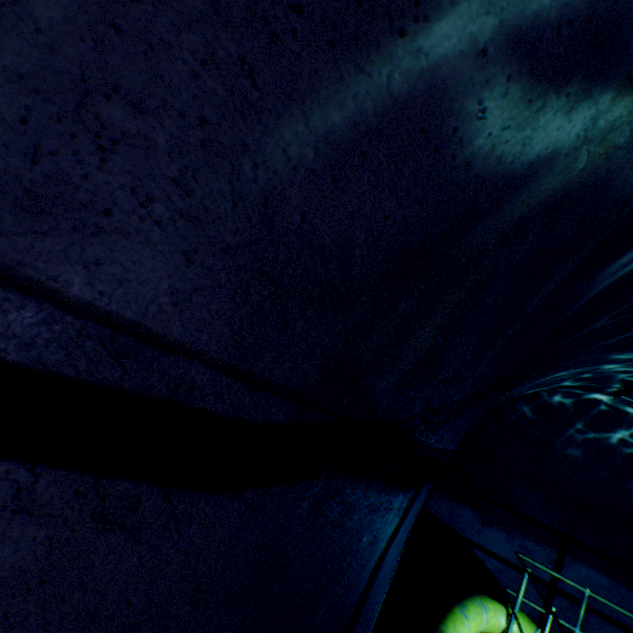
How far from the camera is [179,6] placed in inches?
16.2

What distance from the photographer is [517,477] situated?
7.24 meters

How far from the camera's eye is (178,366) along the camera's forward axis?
568 millimetres

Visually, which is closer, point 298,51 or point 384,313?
point 298,51

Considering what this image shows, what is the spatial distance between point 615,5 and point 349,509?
1.02 metres

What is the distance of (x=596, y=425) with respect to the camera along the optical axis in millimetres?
6422

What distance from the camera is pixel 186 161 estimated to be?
1.57 feet

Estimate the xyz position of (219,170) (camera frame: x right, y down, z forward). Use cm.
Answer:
(-13, -19, 50)

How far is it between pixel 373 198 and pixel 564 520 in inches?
330

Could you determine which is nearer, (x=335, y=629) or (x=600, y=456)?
(x=335, y=629)

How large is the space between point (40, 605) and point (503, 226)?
37.5 inches

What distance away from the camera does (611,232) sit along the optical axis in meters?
0.93

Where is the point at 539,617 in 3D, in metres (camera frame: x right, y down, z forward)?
(3.64, 4.90, 6.74)

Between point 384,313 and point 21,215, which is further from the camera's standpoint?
point 384,313

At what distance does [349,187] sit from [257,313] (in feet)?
0.76

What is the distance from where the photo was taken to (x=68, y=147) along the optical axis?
44 centimetres

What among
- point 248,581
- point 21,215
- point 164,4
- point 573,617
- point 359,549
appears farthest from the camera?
point 573,617

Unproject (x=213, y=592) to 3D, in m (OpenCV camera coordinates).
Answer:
(-0.18, 0.49, 0.71)

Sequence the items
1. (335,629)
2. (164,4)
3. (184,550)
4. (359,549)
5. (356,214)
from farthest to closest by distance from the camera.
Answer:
(335,629), (359,549), (184,550), (356,214), (164,4)

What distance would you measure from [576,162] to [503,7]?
1.06 ft

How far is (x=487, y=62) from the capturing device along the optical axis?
0.53m

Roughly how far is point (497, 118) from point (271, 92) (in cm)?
34

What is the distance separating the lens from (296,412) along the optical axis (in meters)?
0.69
